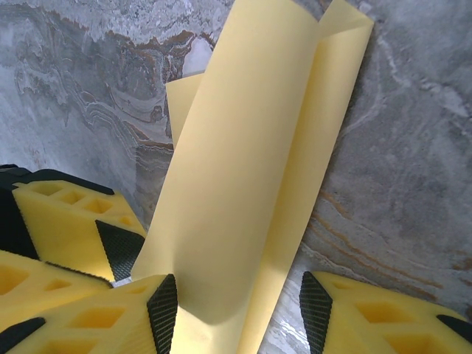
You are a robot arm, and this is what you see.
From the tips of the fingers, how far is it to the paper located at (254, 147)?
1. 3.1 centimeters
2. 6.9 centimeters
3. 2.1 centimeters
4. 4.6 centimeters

4

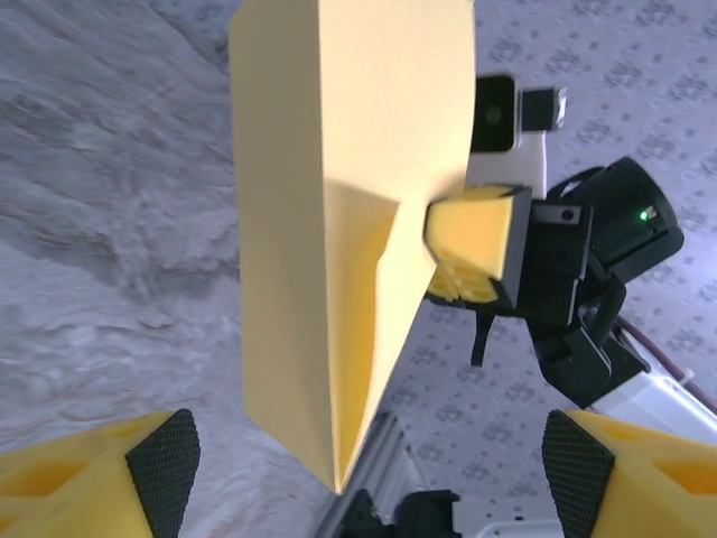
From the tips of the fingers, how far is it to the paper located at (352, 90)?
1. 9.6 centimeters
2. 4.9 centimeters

1

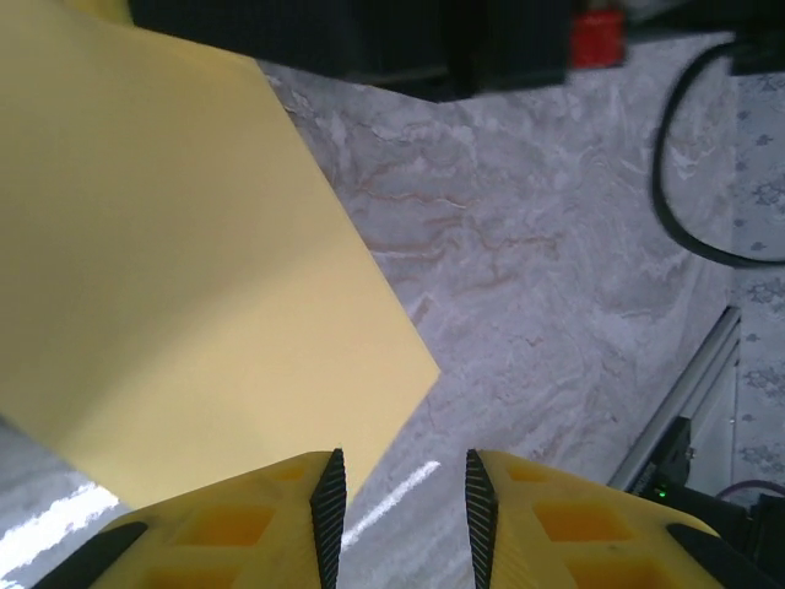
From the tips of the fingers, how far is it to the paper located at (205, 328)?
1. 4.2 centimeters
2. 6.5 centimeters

2

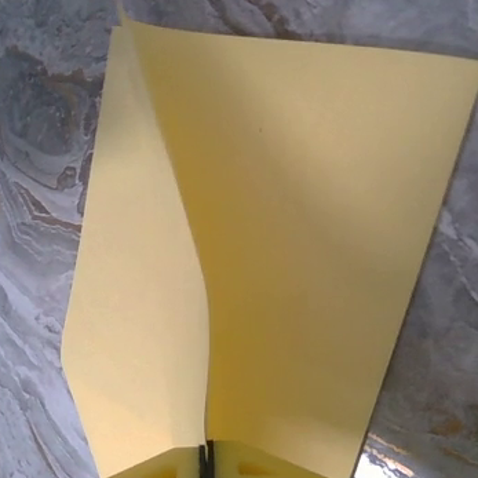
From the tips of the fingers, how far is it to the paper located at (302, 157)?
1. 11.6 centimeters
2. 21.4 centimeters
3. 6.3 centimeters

3

